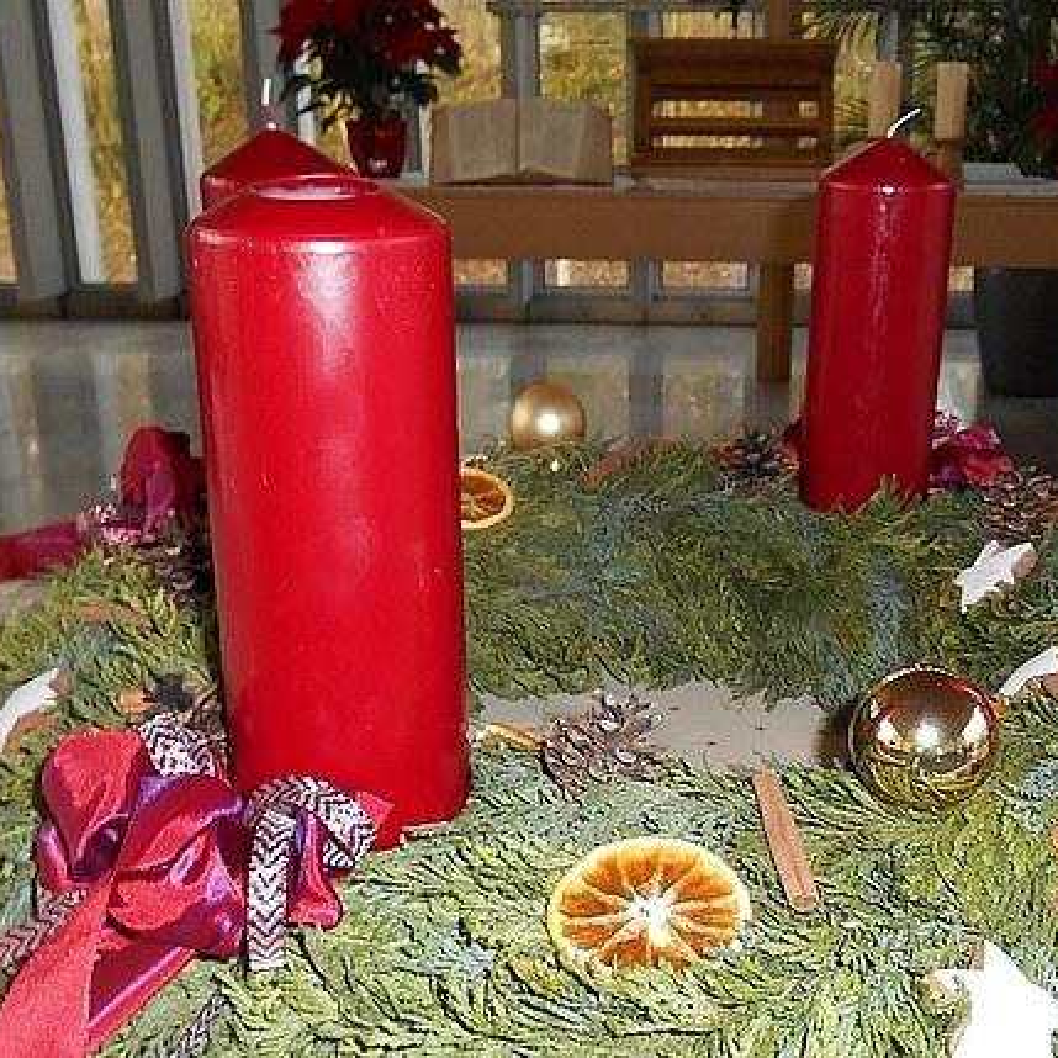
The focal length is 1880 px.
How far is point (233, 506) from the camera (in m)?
0.557
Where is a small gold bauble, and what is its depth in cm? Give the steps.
Location: (923, 738)
Edges: (852, 741), (997, 733)
Size in pixels = sqrt((997 - 852)**2 + (741 - 733)**2) = 145 px
Physical size ~ 4.5 cm
Distance = focal length * physical size / size in pixels = 1880 * 4.5 / 145 = 58.3 cm
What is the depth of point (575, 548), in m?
0.865
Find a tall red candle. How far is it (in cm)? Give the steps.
Location: (336, 487)
Edges: (307, 181), (381, 842)
Size in pixels = sqrt((381 - 307)**2 + (842 - 181)**2) = 665 px
Physical size ~ 19.5 cm
Distance = focal length * physical size / size in pixels = 1880 * 19.5 / 665 = 55.1 cm
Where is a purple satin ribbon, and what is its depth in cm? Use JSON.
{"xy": [94, 526], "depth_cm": 85.8}
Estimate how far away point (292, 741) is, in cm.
58.8
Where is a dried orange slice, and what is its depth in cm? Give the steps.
Location: (647, 903)
Edges: (546, 911), (750, 898)
Size in pixels = sqrt((750 - 546)**2 + (911 - 898)**2) = 204 px
Physical size ~ 6.0 cm
Distance = focal length * physical size / size in pixels = 1880 * 6.0 / 204 = 55.3 cm
